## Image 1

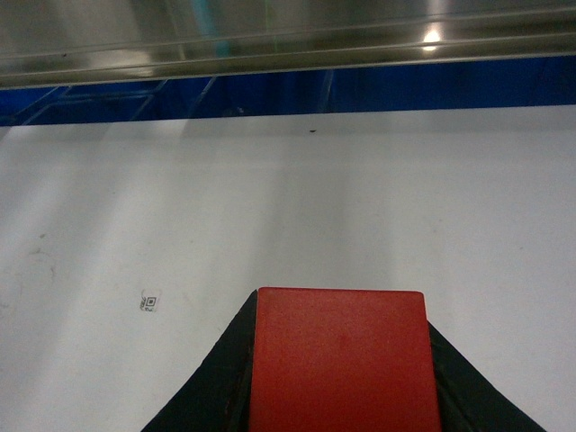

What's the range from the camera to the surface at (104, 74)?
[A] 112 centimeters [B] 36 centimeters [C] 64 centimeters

B

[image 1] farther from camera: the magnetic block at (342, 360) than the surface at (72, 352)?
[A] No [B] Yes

A

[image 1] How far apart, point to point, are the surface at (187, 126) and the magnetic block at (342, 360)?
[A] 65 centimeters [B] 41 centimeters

B

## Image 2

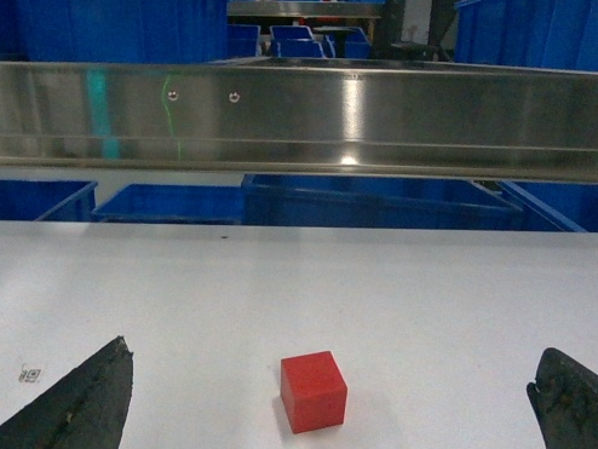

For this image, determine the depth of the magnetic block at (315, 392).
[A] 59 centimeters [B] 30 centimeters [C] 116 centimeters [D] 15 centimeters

B

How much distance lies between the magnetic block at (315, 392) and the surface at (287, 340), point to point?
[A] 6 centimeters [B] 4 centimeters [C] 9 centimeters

C

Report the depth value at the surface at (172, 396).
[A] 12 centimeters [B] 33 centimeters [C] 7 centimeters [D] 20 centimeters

B

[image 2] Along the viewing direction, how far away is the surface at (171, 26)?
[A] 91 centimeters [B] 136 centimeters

A

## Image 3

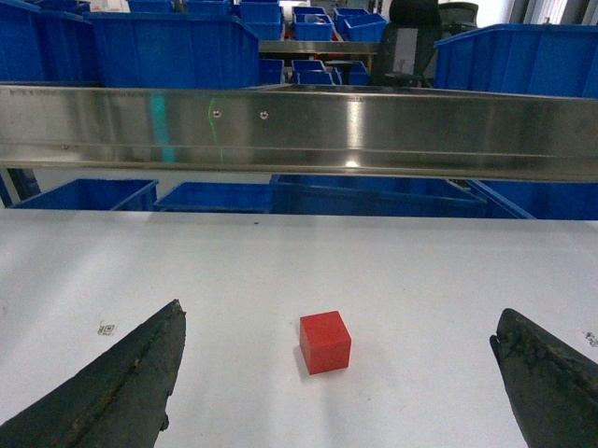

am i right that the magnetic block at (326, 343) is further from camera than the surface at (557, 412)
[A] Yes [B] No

A

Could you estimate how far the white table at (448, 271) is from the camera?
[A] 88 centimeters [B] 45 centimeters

B

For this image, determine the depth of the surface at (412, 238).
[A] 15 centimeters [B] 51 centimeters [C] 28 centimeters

B

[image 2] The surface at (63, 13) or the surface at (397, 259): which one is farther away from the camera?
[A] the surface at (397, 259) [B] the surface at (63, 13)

B

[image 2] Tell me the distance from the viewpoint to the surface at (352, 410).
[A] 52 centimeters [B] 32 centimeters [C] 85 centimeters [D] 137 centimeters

B

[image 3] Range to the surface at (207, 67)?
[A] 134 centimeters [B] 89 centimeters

B

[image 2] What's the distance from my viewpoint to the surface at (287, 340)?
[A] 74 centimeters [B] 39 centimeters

B

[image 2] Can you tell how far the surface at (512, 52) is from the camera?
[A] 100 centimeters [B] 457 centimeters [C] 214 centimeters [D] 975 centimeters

A

